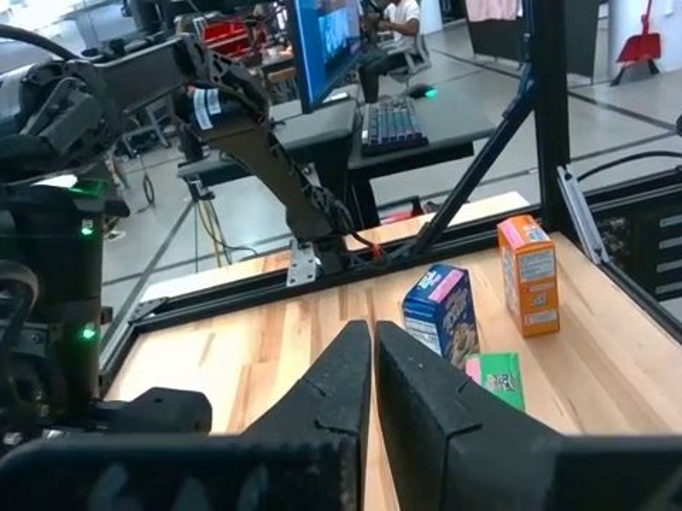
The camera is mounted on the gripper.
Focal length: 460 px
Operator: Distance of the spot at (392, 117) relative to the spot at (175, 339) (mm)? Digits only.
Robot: 837
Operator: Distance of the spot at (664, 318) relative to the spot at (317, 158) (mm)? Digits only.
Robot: 796
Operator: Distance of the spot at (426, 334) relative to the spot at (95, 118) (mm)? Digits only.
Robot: 351
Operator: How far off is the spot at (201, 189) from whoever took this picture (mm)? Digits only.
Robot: 1245
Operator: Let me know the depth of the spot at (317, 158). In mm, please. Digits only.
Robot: 1122
